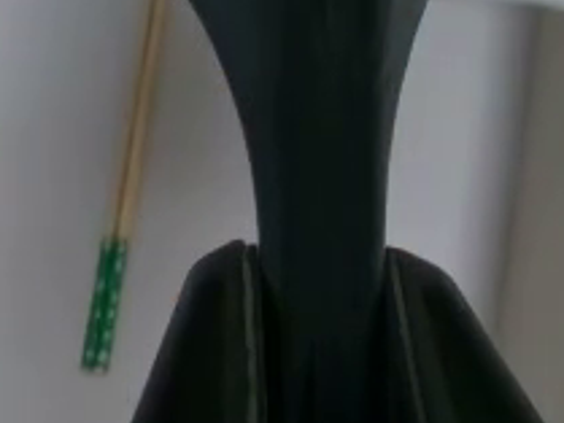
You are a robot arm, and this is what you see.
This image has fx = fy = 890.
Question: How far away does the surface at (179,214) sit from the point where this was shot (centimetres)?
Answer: 50.4

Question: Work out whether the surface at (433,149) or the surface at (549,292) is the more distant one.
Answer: surface at (433,149)

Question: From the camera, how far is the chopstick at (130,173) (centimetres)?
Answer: 50.3

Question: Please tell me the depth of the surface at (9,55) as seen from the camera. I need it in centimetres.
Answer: 51.0

